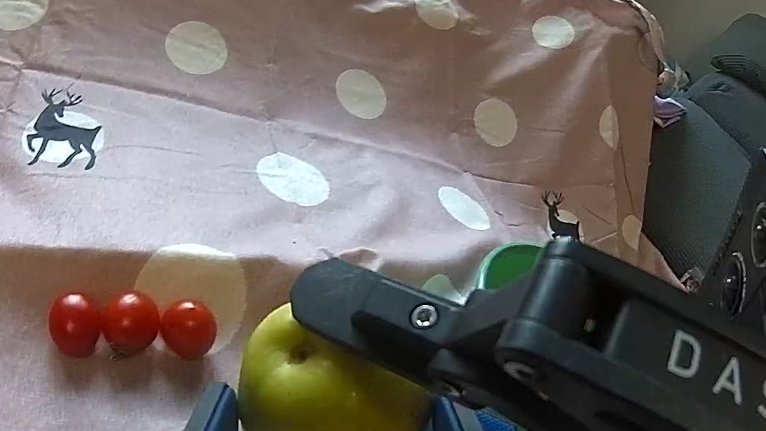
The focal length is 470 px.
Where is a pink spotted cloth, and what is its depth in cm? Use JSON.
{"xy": [283, 102], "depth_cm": 44.7}
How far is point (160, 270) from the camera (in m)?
0.238
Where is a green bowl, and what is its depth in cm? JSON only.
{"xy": [512, 261], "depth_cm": 31.2}
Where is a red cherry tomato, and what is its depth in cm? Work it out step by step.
Location: (189, 326)
Edges: (189, 299), (189, 359)
Apparent size = 359 − 299 = 60 px
Actual size ≈ 3.0 cm
Depth = focal length × actual size ÷ apparent size = 470 × 3.0 ÷ 60 = 23.5 cm
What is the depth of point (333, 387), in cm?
9.8
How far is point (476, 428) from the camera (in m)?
0.092
